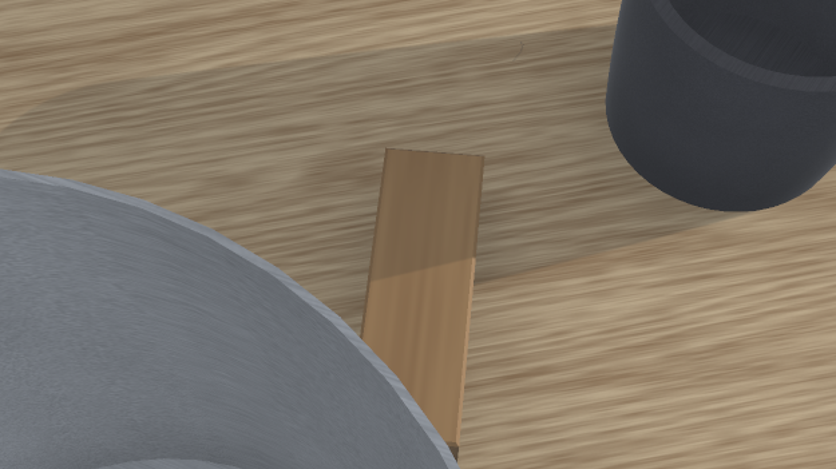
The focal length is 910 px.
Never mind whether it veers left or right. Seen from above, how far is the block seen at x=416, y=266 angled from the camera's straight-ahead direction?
7 degrees

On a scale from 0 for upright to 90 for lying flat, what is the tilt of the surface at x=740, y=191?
5 degrees

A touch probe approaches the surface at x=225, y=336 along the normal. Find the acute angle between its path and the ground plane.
4 degrees

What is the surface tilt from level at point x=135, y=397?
85 degrees

